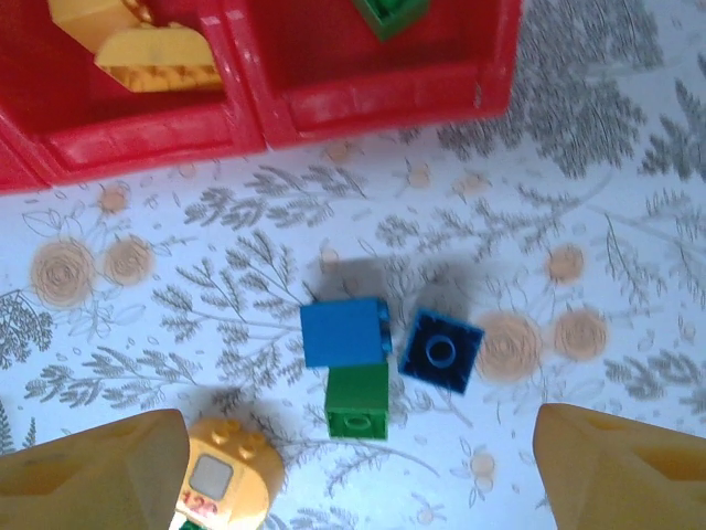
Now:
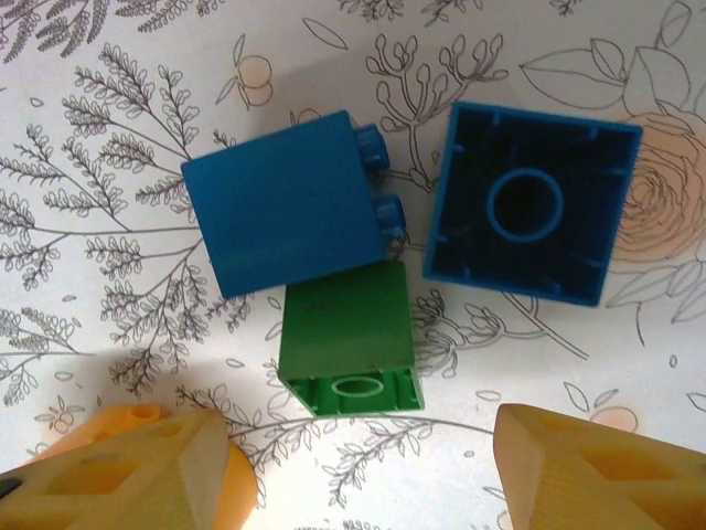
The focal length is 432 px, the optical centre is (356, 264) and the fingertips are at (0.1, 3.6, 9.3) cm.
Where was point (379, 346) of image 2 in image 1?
[372, 402]
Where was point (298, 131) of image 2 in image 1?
[355, 303]
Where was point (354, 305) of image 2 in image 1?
[362, 381]
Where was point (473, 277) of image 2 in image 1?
[418, 376]
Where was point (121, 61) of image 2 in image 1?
[263, 238]
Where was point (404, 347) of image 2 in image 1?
[383, 404]
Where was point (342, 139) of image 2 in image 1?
[372, 310]
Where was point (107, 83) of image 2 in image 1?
[253, 247]
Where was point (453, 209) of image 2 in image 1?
[413, 348]
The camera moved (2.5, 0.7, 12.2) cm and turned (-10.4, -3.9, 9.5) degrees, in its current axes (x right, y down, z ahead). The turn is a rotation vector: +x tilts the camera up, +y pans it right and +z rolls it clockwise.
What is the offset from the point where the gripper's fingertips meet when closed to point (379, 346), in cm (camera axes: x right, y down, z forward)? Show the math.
Same point in image 1: (372, 402)
Lens distortion: small, but there's too little parallax to triangulate reliably
Depth by eye ~ 9.7 cm
Right of the camera = (x - centre x) * depth / focal length = (379 - 356) * 9.7 / 432 = 0.5 cm
Down from the camera = (y - centre y) * depth / focal length = (346 - 264) * 9.7 / 432 = 1.8 cm
From the fingertips = (right, down, depth) - fingertips = (0.5, 1.8, 9.7) - (0.1, 3.6, 9.3) = (0.4, -1.8, 0.4) cm
Between the fingers? maybe
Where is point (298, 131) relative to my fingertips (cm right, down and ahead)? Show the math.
Same point in image 1: (355, 303)
Lens distortion: small
Without the rotation = (355, 303) rotated by (10.4, 3.9, -9.5) degrees = (384, 222)
Shift in y = 222 - 131 = 91 px
Pixels from centre = 222 - 264 = -42 px
Depth = (focal length * move down - pixels from centre * move ahead) / shift = (432 * 0.7 - (-42) * 12.2) / 91 = (302.4 - (-512.4)) / 91 = 814.8 / 91 = 9.0 cm
Right of the camera = (x - centre x) * depth / focal length = (298 - 356) * 9.0 / 432 = -1.2 cm
Down from the camera = (y - centre y) * depth / focal length = (131 - 264) * 9.0 / 432 = -2.8 cm
From the fingertips = (right, down, depth) - fingertips = (-1.2, -2.8, 9.0) - (0.1, 3.6, 9.3) = (-1.3, -6.4, -0.3) cm
Between the fingers? no
